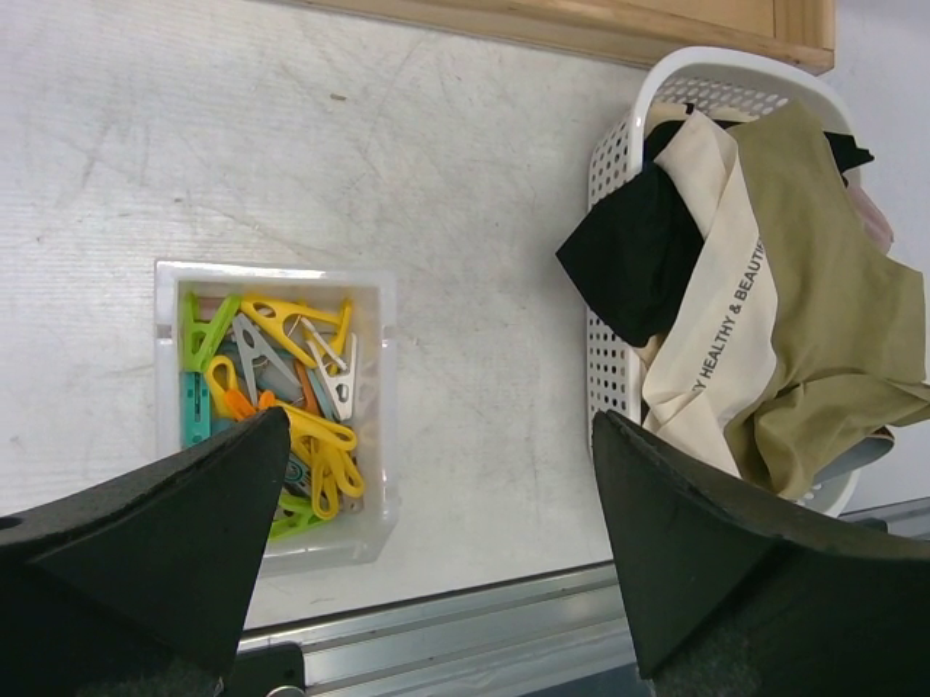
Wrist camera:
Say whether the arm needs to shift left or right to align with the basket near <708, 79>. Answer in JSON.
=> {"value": "right"}
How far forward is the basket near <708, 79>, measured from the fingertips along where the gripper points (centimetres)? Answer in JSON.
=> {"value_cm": 33.5}
